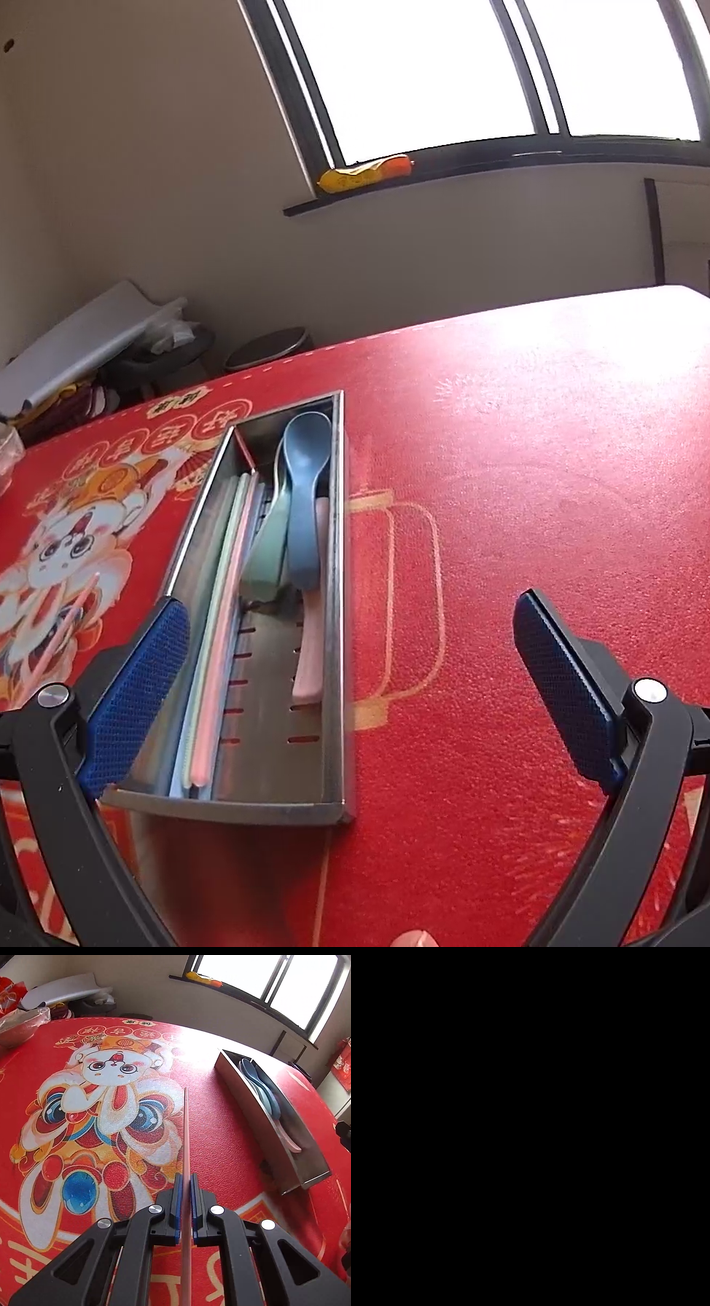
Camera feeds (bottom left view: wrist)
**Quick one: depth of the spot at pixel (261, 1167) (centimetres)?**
18.0cm

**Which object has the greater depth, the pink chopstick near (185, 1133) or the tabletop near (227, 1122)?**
the tabletop

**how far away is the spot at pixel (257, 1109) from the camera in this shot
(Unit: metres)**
0.201m

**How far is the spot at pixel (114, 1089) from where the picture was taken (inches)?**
8.1in

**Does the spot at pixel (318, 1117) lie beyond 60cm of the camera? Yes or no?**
no

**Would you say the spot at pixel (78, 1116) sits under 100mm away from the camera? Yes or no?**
no

